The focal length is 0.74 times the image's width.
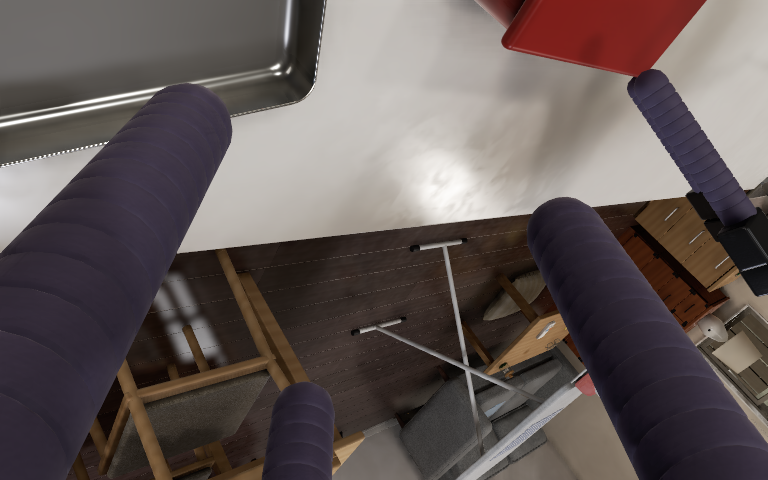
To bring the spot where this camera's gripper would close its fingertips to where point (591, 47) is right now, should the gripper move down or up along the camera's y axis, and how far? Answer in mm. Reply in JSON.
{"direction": "up", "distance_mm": 116}

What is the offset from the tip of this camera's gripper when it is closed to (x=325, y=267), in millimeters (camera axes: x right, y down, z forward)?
(-225, 105, 2131)

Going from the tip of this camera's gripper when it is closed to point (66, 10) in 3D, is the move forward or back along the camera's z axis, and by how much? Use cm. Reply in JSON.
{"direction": "forward", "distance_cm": 7.9}

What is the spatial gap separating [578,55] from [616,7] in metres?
0.031

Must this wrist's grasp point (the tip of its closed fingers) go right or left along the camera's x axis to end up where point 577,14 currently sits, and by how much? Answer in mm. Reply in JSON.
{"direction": "right", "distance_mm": 109}

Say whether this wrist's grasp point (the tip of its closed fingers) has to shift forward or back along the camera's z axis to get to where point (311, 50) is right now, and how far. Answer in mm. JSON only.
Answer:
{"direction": "forward", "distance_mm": 135}

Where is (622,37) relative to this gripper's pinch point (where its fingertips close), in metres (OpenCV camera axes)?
(0.150, -0.125, 0.205)

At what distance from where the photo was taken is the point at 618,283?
10.0 cm

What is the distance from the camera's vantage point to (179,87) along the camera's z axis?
0.352ft

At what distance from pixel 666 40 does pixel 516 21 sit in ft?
0.505

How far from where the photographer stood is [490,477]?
452.5 centimetres

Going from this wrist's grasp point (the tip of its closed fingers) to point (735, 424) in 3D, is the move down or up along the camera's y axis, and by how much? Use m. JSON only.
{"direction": "down", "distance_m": 0.020}

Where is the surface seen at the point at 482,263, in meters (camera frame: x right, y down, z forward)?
(0.550, 0.131, 3.207)

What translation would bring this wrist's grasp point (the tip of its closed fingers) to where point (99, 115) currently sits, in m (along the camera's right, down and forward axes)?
(-0.119, -0.059, 0.113)

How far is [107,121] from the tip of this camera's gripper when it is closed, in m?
0.170

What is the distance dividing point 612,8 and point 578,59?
32 millimetres

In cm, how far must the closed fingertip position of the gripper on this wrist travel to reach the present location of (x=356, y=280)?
237.5

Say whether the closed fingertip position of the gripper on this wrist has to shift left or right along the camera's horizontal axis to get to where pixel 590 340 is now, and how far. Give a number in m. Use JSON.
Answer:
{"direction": "right", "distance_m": 0.041}

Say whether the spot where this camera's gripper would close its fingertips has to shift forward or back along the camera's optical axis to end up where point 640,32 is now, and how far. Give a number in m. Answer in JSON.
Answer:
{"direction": "forward", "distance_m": 0.212}

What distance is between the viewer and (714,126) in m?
0.775
